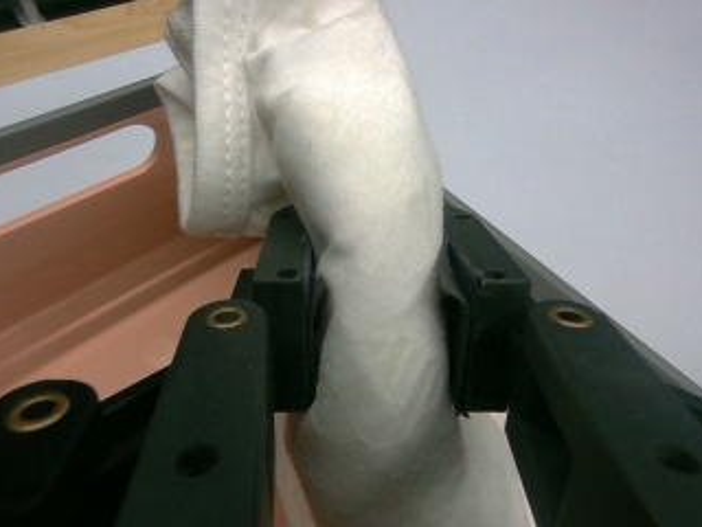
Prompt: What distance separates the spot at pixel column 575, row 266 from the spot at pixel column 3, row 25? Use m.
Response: About 1.882m.

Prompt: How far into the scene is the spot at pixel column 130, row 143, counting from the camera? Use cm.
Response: About 28.1cm.

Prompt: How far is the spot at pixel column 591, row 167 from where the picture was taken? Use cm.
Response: About 33.3cm.

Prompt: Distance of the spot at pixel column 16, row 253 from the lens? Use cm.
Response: About 18.4cm.

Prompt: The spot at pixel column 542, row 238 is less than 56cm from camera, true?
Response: Yes.

